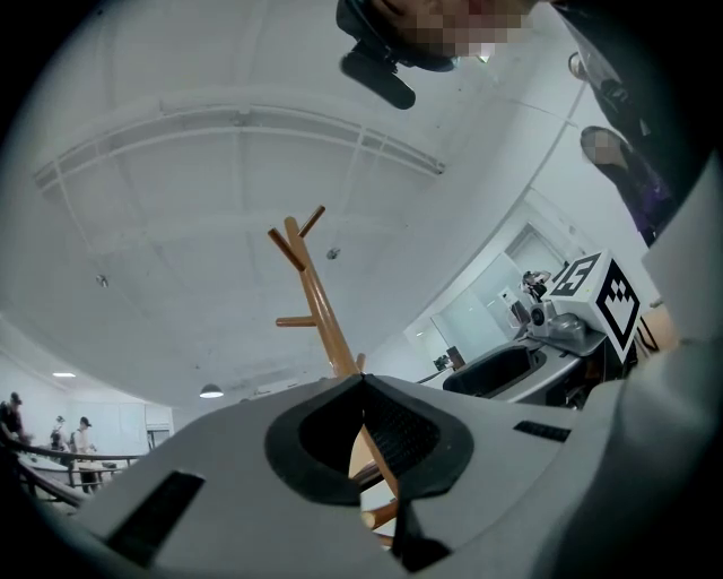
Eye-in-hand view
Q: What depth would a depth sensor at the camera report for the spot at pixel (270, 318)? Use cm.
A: 358cm
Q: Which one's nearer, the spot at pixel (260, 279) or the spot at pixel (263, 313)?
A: the spot at pixel (260, 279)
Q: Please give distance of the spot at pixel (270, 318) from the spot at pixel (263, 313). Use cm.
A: 25cm
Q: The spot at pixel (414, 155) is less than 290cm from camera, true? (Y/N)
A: Y
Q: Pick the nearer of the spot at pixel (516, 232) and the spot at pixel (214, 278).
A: the spot at pixel (214, 278)
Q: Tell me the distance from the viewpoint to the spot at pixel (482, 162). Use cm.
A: 180cm
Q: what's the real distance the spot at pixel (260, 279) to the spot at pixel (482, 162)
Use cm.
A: 401cm
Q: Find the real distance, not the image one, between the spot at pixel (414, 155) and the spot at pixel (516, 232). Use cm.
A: 311cm
